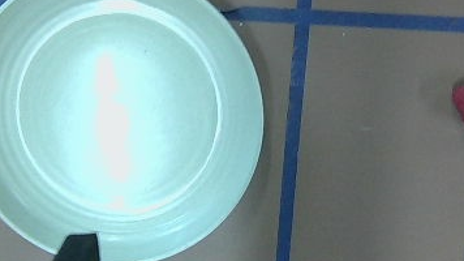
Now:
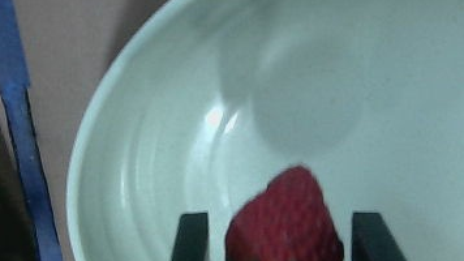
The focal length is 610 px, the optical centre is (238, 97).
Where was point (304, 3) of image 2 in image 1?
[65, 13]
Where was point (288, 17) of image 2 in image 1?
[60, 19]
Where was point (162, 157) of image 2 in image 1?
[7, 86]
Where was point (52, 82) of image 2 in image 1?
out of view
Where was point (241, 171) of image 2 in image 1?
[44, 99]
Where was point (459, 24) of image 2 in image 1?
[131, 28]
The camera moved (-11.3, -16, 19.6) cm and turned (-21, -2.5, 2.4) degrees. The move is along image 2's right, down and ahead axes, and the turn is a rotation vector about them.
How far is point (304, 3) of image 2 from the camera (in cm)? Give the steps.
In image 1: (65, 13)
Lens distortion: small
Corrected for the turn = (65, 13) rotated by (21, 2.5, -2.4) degrees = (65, -228)
Parallax in x = 65 − 304 = -239 px
Pixels from centre = 65 − 238 = -173 px
Depth = (focal length × move right − pixels from centre × move ahead) ÷ parallax = (610 × (-11.3) − (-173) × 19.6) ÷ (-239) = (-6893 − (-3390.8)) ÷ (-239) = -3502.2 ÷ (-239) = 14.7 cm
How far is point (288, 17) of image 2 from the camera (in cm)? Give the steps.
In image 1: (60, 19)
Lens distortion: small
Corrected for the turn = (60, 19) rotated by (21, 2.5, -2.4) degrees = (60, -220)
Parallax in y = -220 − 17 = -237 px
Pixels from centre = -220 − 97 = -317 px
Depth = (focal length × move down − pixels from centre × move ahead) ÷ parallax = (610 × (-16) − (-317) × 19.6) ÷ (-237) = (-9760 − (-6213.2)) ÷ (-237) = -3546.8 ÷ (-237) = 15.0 cm
